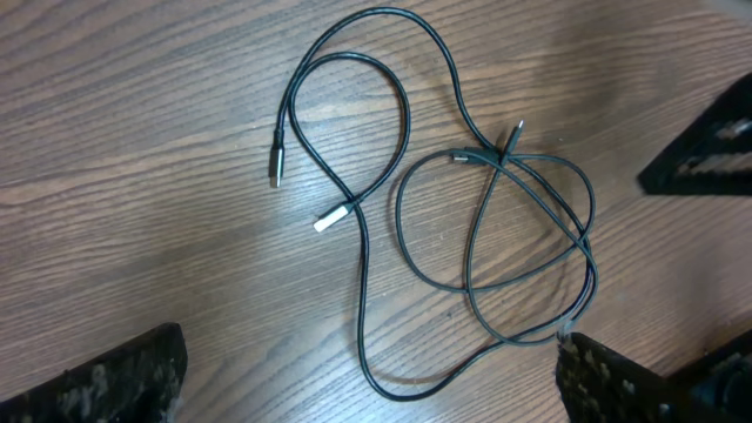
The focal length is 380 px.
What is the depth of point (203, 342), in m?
0.281
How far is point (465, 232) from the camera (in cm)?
33.7
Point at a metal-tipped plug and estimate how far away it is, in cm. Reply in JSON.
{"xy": [341, 210], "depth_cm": 29.8}
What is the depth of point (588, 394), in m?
0.084
